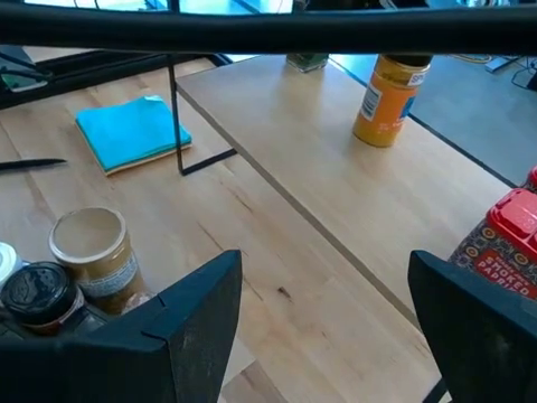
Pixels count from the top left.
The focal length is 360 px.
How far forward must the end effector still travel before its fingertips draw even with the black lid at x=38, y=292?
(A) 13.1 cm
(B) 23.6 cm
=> (A) 13.1 cm
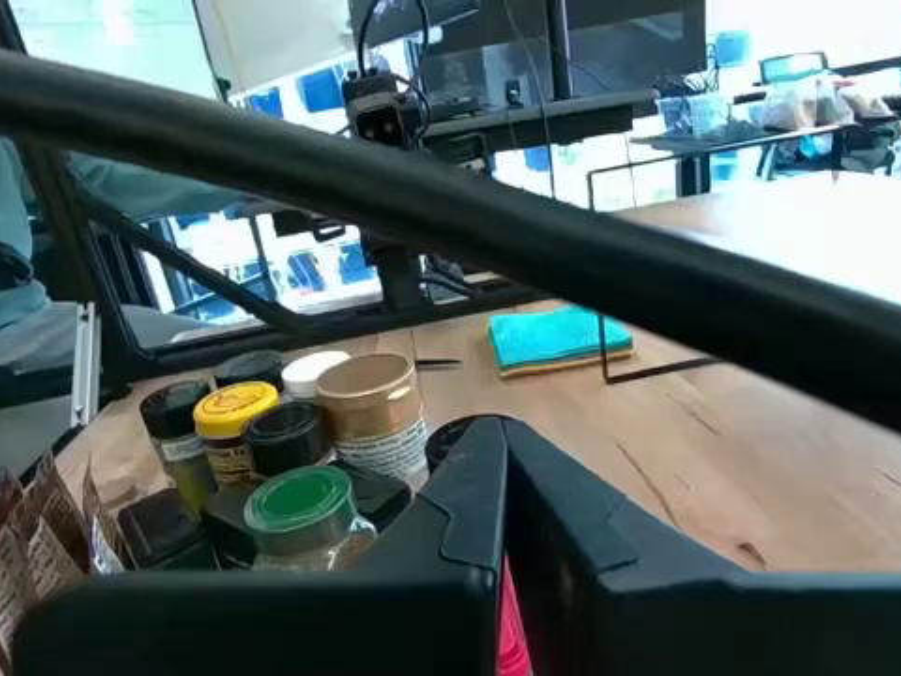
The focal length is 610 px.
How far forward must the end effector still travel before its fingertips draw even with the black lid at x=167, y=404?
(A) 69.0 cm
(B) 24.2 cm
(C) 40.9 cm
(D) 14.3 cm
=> (B) 24.2 cm
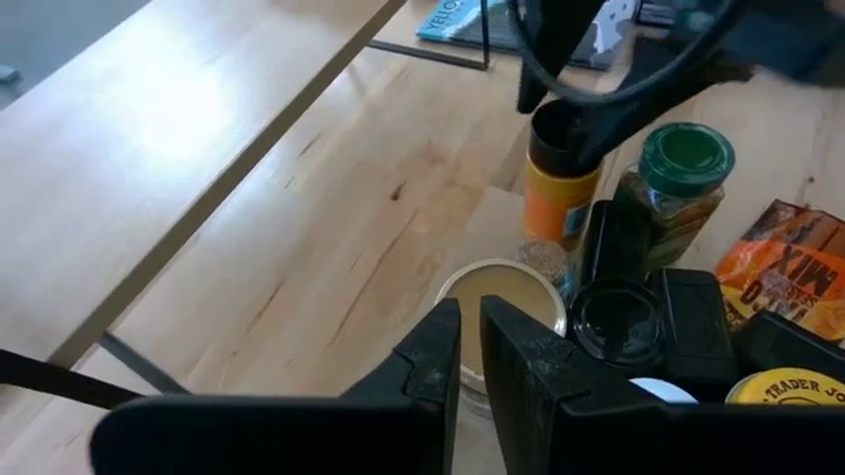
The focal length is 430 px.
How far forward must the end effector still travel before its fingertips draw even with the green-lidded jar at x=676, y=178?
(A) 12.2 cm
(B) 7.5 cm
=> (A) 12.2 cm
